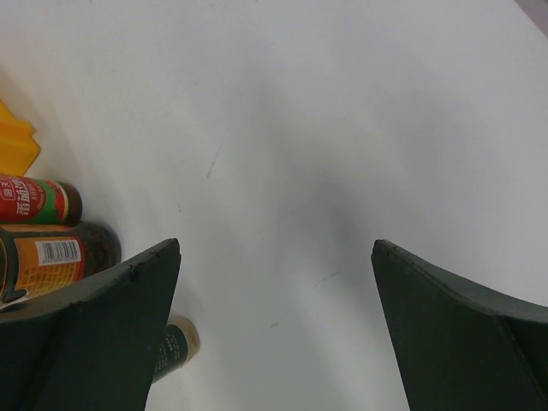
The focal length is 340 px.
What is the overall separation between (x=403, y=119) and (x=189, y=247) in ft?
0.649

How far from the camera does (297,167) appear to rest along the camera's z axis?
0.263 metres

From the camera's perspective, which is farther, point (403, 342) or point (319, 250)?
point (319, 250)

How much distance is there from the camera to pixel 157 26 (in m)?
0.312

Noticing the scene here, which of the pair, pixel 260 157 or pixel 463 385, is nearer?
pixel 463 385

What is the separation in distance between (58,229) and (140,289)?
20.0 centimetres

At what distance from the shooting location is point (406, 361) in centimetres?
11.1

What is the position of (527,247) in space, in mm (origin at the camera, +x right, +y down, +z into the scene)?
(162, 25, 214)

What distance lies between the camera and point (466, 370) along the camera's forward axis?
7.6 cm

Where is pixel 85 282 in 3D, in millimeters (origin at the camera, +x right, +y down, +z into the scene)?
(-56, 22, 97)

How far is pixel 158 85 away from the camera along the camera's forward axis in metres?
0.307

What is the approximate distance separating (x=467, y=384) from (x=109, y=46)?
384mm

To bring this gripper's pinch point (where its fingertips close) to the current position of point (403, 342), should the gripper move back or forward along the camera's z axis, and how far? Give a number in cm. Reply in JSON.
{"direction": "back", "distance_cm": 3.6}

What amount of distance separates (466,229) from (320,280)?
4.20 inches

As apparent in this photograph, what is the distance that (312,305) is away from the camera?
25.2cm

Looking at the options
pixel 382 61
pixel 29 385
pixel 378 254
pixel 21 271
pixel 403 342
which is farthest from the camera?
pixel 382 61

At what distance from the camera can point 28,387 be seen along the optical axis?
0.064m

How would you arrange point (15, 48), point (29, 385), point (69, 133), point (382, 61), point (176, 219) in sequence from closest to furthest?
point (29, 385), point (382, 61), point (176, 219), point (69, 133), point (15, 48)

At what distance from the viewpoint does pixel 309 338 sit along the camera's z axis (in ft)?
0.822

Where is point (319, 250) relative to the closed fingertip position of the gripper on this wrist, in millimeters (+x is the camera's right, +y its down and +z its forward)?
(33, 15, 104)

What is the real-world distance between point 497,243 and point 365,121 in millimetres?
123

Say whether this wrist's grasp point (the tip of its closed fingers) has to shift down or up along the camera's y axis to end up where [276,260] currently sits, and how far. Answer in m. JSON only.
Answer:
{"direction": "down", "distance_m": 0.025}

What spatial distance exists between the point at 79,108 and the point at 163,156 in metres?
0.116

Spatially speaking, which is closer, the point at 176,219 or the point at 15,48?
the point at 176,219

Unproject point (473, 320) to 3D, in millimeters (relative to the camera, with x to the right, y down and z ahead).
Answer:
(43, 25, 73)

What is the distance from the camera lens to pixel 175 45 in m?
0.305

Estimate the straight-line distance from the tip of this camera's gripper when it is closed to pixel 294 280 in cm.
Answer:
11.5
